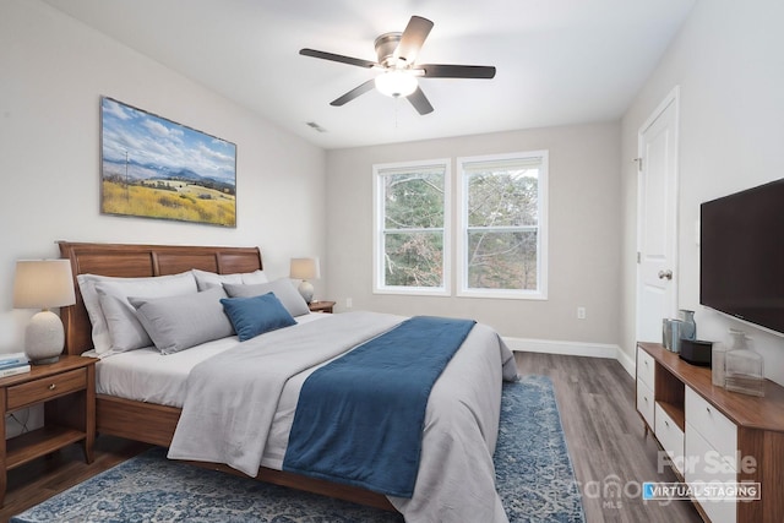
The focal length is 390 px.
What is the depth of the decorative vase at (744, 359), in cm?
157.7
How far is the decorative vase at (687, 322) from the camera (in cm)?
220.9
